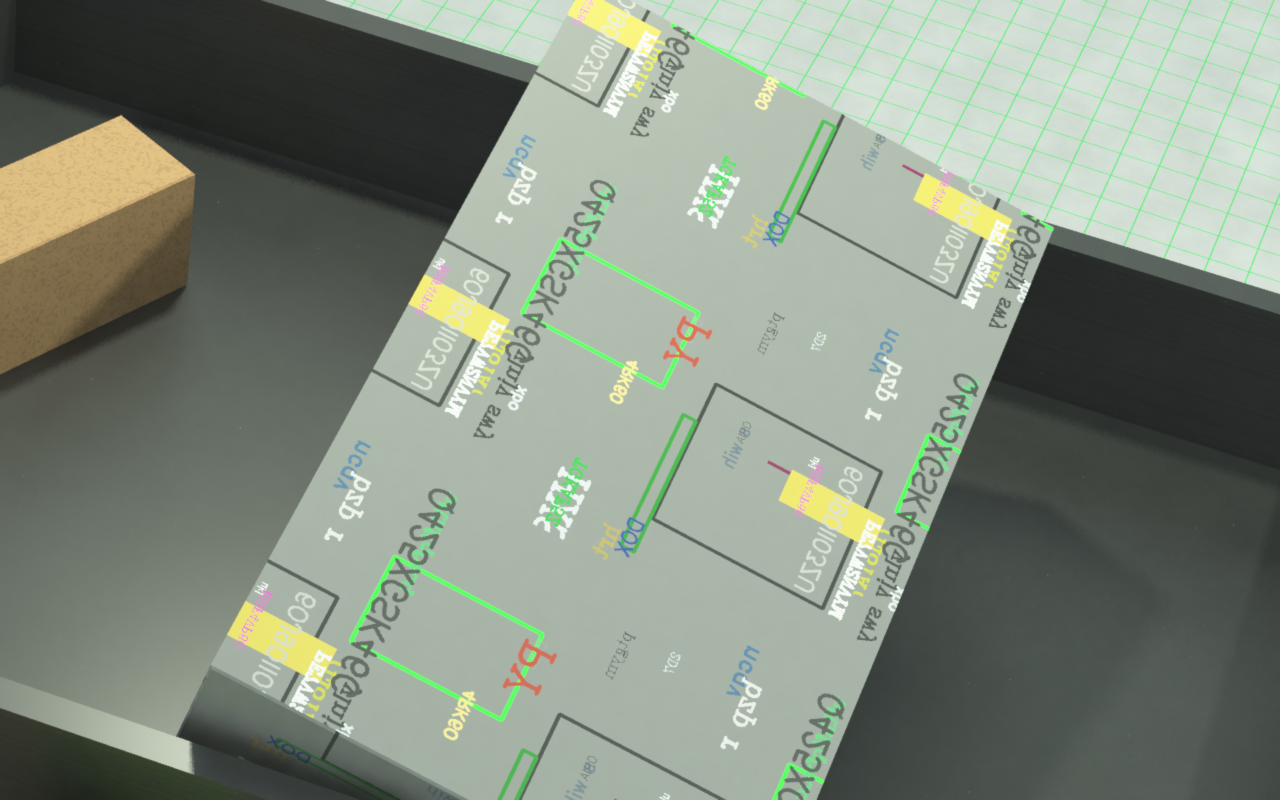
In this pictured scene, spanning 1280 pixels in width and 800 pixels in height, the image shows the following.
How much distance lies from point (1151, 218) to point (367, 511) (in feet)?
4.902

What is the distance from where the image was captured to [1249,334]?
140.1cm

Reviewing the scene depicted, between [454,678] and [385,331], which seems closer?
[454,678]

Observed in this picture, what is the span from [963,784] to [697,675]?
14.2 centimetres

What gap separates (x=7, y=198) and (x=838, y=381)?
32.5 cm

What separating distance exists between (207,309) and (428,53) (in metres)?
0.132

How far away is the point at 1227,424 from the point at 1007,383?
0.087 metres

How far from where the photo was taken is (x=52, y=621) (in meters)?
1.285

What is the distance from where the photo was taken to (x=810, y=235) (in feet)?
4.241

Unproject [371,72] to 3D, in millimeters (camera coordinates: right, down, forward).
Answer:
(-106, -129, 1458)

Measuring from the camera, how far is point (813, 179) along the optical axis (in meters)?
1.306

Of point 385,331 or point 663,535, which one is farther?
point 385,331

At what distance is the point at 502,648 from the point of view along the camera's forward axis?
1172mm

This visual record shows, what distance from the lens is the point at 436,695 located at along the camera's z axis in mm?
1156

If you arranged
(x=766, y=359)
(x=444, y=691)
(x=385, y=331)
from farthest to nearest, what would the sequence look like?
(x=385, y=331) > (x=766, y=359) > (x=444, y=691)

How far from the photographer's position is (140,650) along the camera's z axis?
1281 millimetres

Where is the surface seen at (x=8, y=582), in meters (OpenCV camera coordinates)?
(-0.221, 0.064, 1.297)

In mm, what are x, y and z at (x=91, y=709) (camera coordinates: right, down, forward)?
(-171, 97, 1159)

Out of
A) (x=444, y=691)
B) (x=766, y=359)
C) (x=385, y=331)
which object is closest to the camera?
(x=444, y=691)

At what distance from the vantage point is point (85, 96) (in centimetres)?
151.0

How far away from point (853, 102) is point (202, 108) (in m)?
1.208

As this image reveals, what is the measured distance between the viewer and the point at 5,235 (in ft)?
4.432

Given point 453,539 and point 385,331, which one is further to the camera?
point 385,331
